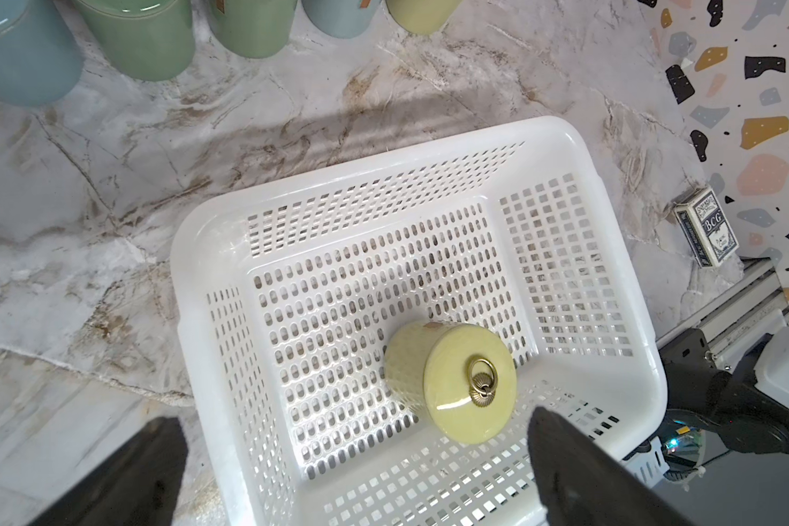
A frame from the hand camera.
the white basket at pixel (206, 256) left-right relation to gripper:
left
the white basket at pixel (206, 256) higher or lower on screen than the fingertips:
higher
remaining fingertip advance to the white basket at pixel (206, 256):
5.1 in
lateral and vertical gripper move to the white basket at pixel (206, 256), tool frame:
left by 3.7 in, then down by 1.1 in
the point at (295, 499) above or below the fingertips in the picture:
below
